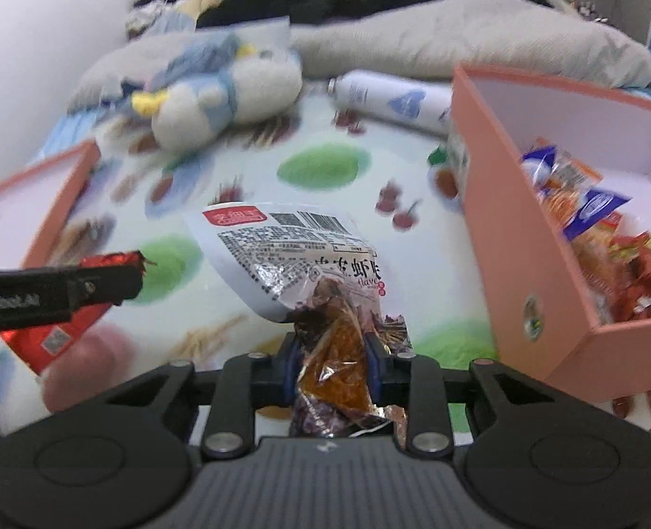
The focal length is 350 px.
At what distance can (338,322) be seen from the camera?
0.129m

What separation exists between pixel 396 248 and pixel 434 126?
19.9cm

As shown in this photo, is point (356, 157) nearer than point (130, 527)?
No

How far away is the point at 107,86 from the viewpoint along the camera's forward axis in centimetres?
44.5

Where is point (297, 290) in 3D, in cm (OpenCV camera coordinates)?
(-1.1, 1.0, 13.4)

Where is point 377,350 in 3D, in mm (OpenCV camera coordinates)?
(17, 28, 110)

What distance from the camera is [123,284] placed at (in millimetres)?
147

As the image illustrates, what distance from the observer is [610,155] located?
0.336 meters

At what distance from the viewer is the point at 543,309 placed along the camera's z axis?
0.156 meters

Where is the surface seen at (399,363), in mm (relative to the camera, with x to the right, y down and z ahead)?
(21, 29, 97)

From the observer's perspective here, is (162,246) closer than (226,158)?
Yes

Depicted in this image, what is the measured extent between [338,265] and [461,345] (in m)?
0.143

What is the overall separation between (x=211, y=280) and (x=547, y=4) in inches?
60.15

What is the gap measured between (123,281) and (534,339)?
21.5 cm

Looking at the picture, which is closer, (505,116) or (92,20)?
(505,116)

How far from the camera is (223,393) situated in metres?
0.074

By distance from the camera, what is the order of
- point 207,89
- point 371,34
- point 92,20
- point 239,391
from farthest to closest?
1. point 92,20
2. point 371,34
3. point 207,89
4. point 239,391

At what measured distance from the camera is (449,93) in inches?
15.25

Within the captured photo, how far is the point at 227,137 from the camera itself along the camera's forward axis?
18.21 inches

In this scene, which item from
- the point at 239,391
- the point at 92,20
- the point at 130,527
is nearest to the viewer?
the point at 130,527

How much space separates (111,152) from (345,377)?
57.4 cm

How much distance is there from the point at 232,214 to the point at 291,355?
0.075 metres

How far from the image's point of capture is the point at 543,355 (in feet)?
0.504
